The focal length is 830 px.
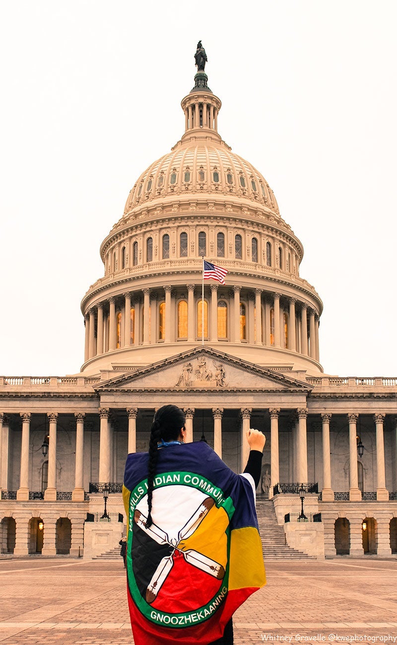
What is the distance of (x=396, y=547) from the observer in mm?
72688

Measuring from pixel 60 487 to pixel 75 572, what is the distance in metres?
42.0

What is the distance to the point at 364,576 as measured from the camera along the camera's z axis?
3234 centimetres

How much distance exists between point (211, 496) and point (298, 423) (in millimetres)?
65237

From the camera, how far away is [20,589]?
969 inches

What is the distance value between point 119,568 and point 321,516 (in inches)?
1192

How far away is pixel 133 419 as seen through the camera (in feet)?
233

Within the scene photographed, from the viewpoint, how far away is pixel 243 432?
69938 millimetres

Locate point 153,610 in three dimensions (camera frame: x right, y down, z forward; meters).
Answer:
(-0.39, 2.46, 7.11)

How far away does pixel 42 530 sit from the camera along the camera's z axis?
241 feet

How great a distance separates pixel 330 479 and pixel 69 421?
24.8m

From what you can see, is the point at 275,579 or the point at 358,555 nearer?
the point at 275,579

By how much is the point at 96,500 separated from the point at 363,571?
32.0 m

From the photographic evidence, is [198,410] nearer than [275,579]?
No

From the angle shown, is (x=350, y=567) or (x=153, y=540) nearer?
(x=153, y=540)

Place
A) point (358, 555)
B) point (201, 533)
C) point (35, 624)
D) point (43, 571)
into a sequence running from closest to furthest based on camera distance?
1. point (201, 533)
2. point (35, 624)
3. point (43, 571)
4. point (358, 555)

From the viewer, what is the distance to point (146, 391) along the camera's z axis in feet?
234

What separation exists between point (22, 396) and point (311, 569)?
135 feet

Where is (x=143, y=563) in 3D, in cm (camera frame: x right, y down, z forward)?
(-48, 211, 727)

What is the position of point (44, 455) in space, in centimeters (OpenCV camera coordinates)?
(-1404, 1213, 7581)

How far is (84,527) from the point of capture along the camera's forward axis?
5900 cm

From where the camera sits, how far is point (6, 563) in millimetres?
48875

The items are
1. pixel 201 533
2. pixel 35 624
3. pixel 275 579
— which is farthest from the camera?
pixel 275 579
